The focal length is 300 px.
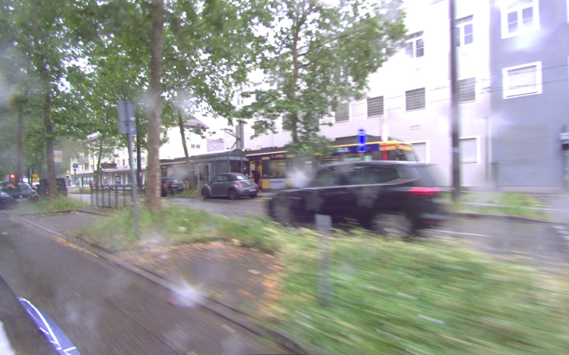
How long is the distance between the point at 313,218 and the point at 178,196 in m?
3.34

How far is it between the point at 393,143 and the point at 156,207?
464 inches

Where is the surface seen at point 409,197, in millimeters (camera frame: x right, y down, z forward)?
(2470, 397, 5636)

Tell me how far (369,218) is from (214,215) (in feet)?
11.4

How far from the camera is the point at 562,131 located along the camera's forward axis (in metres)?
16.1

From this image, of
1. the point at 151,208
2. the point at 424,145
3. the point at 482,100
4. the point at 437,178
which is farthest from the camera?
the point at 424,145

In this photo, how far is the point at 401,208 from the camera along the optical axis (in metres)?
5.71

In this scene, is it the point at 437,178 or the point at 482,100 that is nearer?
the point at 437,178

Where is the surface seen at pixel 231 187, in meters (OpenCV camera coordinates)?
(-2.66, 0.59, 16.36)

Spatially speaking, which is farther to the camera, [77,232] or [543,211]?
[543,211]

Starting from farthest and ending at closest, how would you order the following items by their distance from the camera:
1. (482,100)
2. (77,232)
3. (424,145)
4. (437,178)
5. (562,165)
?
(424,145)
(482,100)
(562,165)
(77,232)
(437,178)

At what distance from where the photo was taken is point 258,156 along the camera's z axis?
20654 millimetres

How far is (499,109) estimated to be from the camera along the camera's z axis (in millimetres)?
18103

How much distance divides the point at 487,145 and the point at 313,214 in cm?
1691

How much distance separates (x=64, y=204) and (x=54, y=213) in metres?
0.78

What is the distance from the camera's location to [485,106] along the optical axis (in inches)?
731

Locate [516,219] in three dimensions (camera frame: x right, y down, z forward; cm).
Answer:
(661, 115, 826)

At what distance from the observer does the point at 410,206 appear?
5.66m

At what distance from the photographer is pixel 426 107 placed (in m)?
20.8

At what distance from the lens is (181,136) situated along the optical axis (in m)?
56.0

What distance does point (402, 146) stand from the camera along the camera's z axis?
571 inches

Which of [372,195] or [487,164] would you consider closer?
[372,195]

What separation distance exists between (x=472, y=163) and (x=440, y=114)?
151 inches
